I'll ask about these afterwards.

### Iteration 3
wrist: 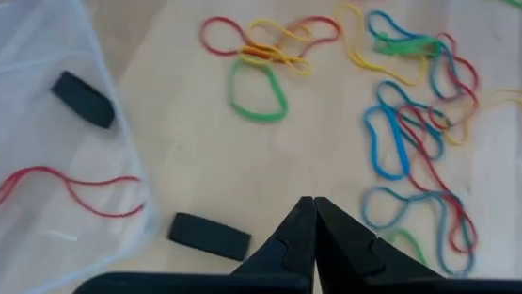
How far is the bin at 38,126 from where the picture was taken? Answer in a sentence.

The camera is separated from the bin at 38,126 by 240 mm.

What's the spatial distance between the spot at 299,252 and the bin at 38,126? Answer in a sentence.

A straight line from the spot at 299,252 to the bin at 38,126 would be 253 mm long.

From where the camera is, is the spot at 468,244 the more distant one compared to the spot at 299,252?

yep


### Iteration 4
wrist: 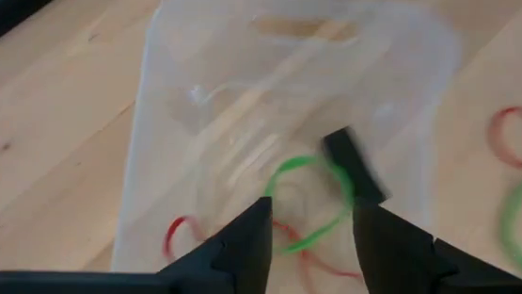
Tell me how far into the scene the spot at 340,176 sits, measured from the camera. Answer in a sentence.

The spot at 340,176 lies at roughly 185 mm from the camera.

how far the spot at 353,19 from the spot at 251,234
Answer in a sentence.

Measured in 3D, the distance from the spot at 353,19 to the spot at 251,234 is 205 mm.


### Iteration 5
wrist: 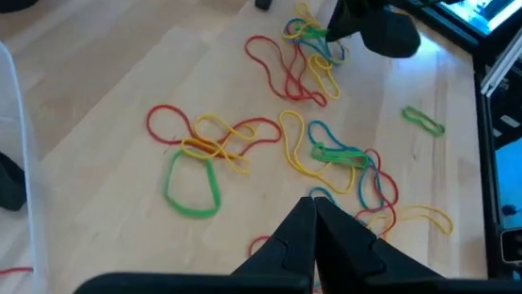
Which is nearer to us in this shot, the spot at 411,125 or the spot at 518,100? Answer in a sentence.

In the depth comparison of the spot at 411,125 and the spot at 518,100, the closer one is the spot at 411,125.

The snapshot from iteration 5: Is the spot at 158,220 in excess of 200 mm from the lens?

yep


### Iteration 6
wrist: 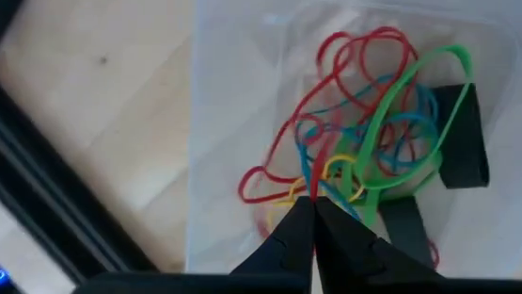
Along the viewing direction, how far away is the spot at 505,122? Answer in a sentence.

From the lens, the spot at 505,122 is about 151 mm away.


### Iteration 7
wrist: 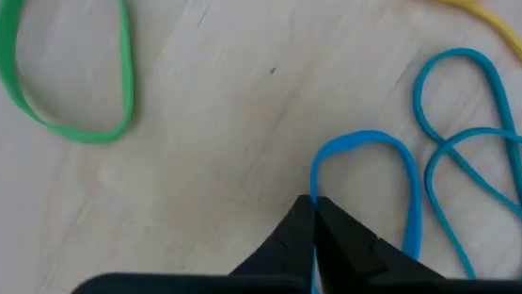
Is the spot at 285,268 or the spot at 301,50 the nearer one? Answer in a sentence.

In the comparison between the spot at 285,268 and the spot at 301,50, the closer to the camera is the spot at 285,268.

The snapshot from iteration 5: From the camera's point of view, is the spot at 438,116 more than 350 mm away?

yep

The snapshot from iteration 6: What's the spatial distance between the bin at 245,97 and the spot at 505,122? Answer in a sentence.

The segment joining the bin at 245,97 and the spot at 505,122 has a length of 143 mm.

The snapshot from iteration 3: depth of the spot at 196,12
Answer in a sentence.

Seen from the camera, the spot at 196,12 lies at a depth of 297 mm.

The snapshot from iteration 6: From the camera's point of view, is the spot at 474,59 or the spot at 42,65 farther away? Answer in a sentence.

Of the spot at 42,65 and the spot at 474,59, the more remote from the camera is the spot at 42,65.

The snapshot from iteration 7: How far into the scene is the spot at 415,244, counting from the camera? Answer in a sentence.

The spot at 415,244 has a depth from the camera of 95 mm.

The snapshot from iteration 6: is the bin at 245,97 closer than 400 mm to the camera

yep

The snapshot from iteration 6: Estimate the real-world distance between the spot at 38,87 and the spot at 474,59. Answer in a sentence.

A string stretched from the spot at 38,87 to the spot at 474,59 would measure 292 mm.

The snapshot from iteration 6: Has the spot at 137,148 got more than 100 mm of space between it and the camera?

yep

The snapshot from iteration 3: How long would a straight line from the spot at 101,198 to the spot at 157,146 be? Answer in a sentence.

The real-world distance between the spot at 101,198 and the spot at 157,146 is approximately 55 mm.

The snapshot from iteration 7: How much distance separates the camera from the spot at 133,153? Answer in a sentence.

The estimated depth of the spot at 133,153 from the camera is 101 mm.

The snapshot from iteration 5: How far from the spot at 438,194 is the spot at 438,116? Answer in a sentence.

distance from the spot at 438,116 to the spot at 438,194 is roughly 146 mm

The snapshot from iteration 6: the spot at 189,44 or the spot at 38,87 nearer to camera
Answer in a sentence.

Of the spot at 189,44 and the spot at 38,87, the shallower in depth is the spot at 189,44.

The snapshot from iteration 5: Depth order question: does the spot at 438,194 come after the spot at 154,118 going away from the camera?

yep

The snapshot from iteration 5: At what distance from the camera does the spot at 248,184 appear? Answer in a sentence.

The z-distance from the camera to the spot at 248,184 is 296 mm.

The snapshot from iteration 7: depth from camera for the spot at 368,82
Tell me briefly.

The spot at 368,82 is at a depth of 92 mm.

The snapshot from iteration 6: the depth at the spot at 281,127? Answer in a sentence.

From the lens, the spot at 281,127 is about 190 mm away.

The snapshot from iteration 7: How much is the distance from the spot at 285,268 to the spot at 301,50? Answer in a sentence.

A straight line from the spot at 285,268 to the spot at 301,50 would be 63 mm long.

